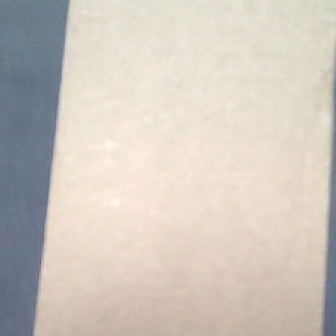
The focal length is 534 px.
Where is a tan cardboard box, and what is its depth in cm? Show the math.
Position in the image: (185, 238)
Opposite edges: (46, 242), (325, 256)
Size in the image = √((325 - 46)² + (256 - 242)²) = 279 px
Real size ≈ 4.6 cm
Depth = focal length × real size / size in the image = 534 × 4.6 / 279 = 8.8 cm
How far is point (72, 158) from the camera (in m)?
0.090
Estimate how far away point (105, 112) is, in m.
0.090
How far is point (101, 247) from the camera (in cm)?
8.7
